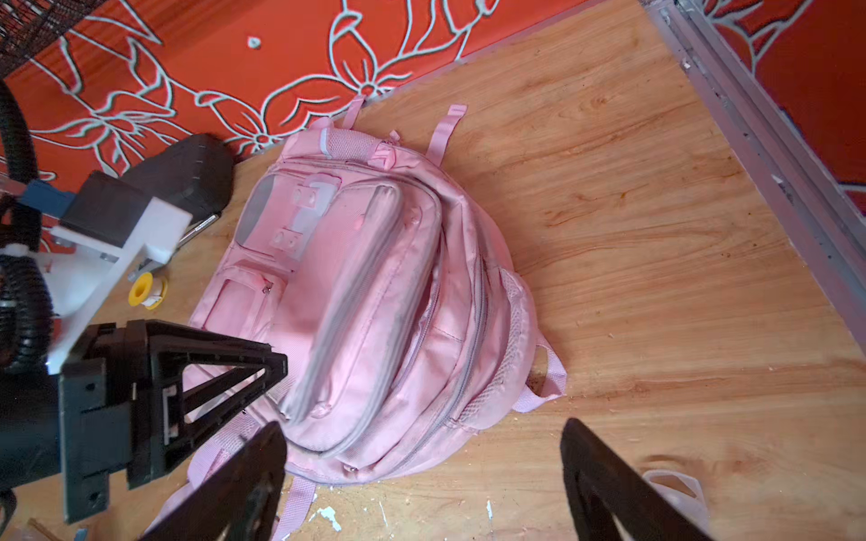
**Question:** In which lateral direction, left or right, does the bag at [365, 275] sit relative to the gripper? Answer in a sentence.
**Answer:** Horizontally, the bag at [365, 275] is offset from the gripper to the left.

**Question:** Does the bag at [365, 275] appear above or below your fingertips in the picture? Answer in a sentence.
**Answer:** In the picture, the bag at [365, 275] is above the fingertips.

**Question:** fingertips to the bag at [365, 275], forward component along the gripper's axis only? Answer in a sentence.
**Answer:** Only counting the approach direction, the bag at [365, 275] is forward of the fingertip plane by 0.16 meters.

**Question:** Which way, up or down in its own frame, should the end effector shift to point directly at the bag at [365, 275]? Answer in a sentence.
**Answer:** For pointing at the bag at [365, 275], the required vertical shift in the gripper's own frame is down.

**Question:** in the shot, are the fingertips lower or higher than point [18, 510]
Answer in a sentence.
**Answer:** In the shot, the fingertips appear higher than point [18, 510].

